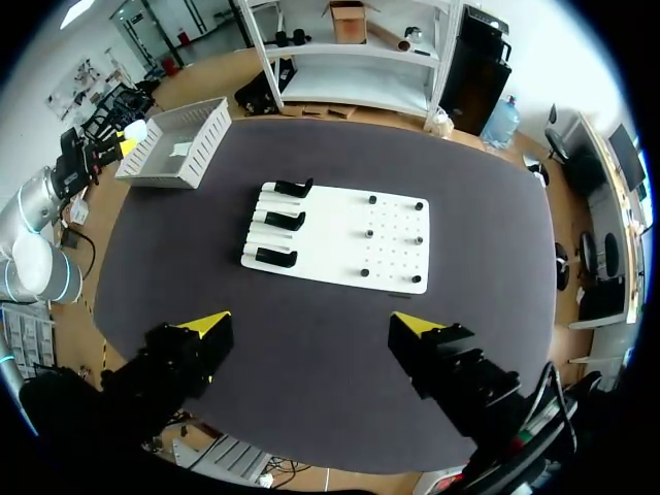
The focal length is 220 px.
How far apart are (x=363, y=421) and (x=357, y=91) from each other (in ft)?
5.688

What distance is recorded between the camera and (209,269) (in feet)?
1.174

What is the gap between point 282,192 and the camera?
1.170ft

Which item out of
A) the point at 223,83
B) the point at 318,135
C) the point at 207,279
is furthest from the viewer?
the point at 223,83

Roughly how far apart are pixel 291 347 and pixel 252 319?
3.01 inches

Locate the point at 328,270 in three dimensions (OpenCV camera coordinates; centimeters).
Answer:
(1.7, 4.5, 32.5)

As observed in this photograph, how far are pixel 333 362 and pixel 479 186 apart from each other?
0.422 m

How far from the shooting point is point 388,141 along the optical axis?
1.301 ft

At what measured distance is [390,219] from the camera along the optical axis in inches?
13.25

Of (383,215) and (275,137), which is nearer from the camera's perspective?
(383,215)

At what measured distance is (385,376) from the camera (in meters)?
0.268

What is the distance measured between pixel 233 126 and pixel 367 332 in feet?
1.800

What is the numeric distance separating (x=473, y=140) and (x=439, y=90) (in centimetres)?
53.9

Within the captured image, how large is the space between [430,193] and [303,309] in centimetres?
29.6

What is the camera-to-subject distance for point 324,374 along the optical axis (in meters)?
0.282

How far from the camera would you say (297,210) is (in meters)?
0.362

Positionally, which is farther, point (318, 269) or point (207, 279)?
point (207, 279)

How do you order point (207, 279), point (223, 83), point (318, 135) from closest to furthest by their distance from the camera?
point (207, 279) → point (318, 135) → point (223, 83)

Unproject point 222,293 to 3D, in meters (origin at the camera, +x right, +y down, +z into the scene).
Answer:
(-0.162, 0.091, 0.341)

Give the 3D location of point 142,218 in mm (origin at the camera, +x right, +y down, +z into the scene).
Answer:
(-448, -57, 427)

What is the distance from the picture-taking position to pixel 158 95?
7.504 feet

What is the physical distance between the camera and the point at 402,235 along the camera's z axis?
1.070 ft

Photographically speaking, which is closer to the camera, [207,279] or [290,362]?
[290,362]
